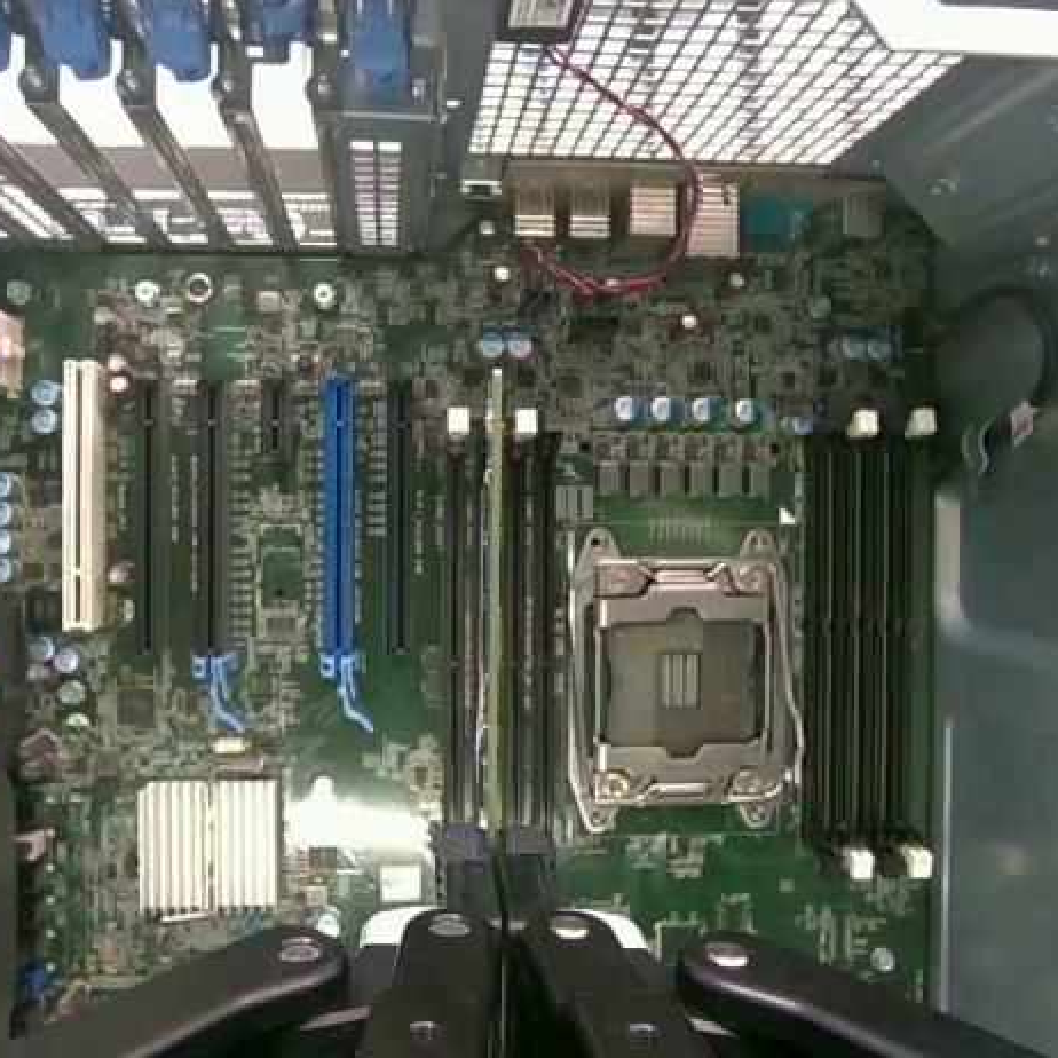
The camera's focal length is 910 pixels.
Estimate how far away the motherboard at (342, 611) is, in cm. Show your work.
Physical size: about 30.7 cm
Edge pixels: (28, 611), (926, 611)
Size in the image = 926 - 28 = 898 px
Distance from the camera = focal length * physical size / size in the image = 910 * 30.7 / 898 = 31.1 cm
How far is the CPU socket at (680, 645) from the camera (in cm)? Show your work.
Physical size: about 8.4 cm
Edge pixels: (677, 558), (687, 803)
Size in the image = sqrt((687 - 677)^2 + (803 - 558)^2) = 245 px
Distance from the camera = focal length * physical size / size in the image = 910 * 8.4 / 245 = 31.2 cm
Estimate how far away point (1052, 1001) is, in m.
0.26
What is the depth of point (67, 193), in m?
0.25
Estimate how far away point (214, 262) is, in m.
0.30
